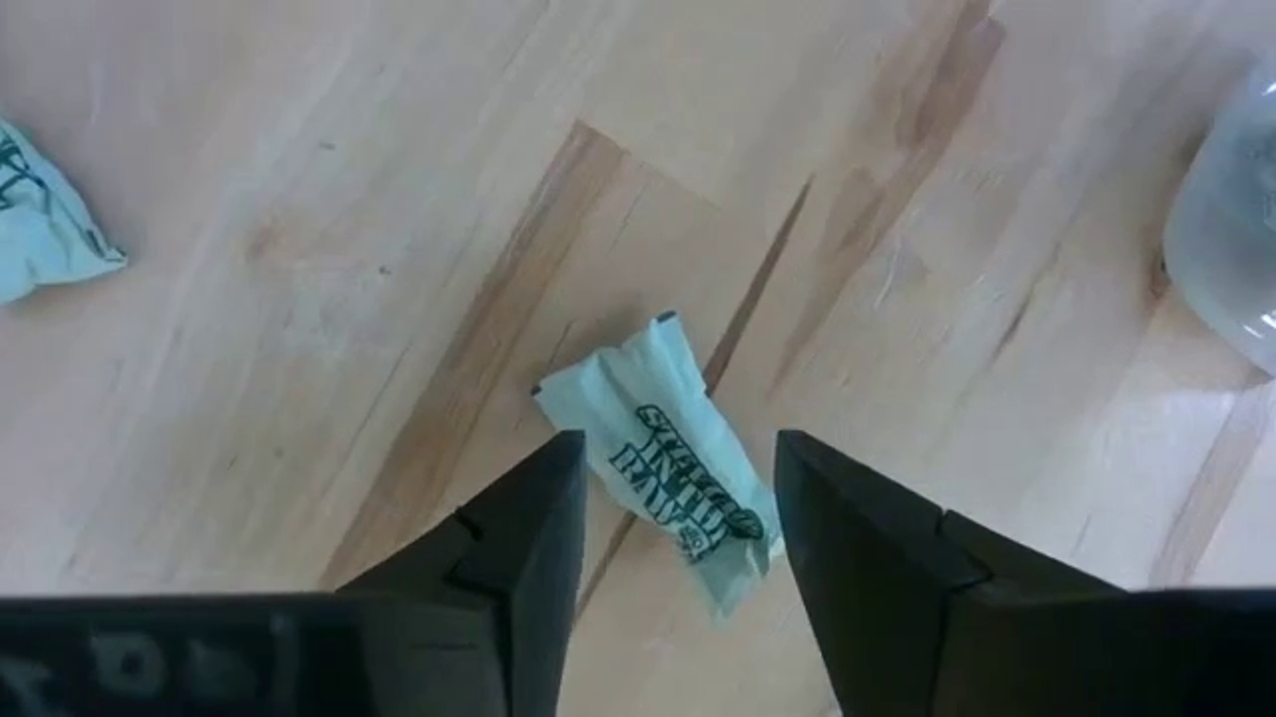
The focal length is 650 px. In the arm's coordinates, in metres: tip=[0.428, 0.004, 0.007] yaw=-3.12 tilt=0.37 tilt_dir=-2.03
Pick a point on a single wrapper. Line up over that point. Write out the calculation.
Single wrapper: at (674, 463)
Spot straight below the gripper: (685, 457)
Offset right in the picture ≈ -0.002 m
Offset up in the picture ≈ -0.001 m
Picture right, in the arm's axes = (cos(yaw), sin(yaw)) = (cos(-3.12), sin(-3.12)) = (-1.000, -0.022)
Picture up, in the arm's axes = (-sin(yaw), cos(yaw)) = (0.022, -1.000)
Move = offset right × picture right + offset up × picture up = -0.002 × (-1.000, -0.022) + (-0.001) × (0.022, -1.000) = (0.002, 0.001) m
Target = tip + move = (0.428, 0.004) + (0.002, 0.001) = (0.430, 0.005) m
Length of the move = √(0.002² + 0.001²) = 0.002 m
Already lined up (within 0.02 m)? 0.002 < 0.02, so yes
